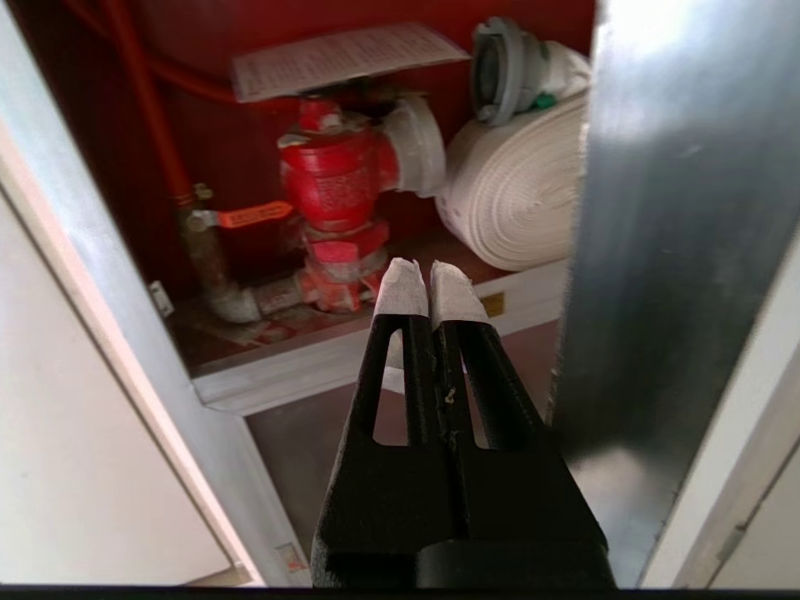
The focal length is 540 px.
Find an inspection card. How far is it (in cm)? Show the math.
Location: (343, 58)
Opposite edges: (232, 80), (444, 37)
Size in the image = √((444 - 232)² + (80 - 37)²) = 216 px
Actual size ≈ 19.6 cm
Depth = focal length · actual size / size in the image = 540 · 19.6 / 216 = 49.0 cm
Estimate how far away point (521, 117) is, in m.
0.578
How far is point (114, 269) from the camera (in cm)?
46.6
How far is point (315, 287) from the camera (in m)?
0.632
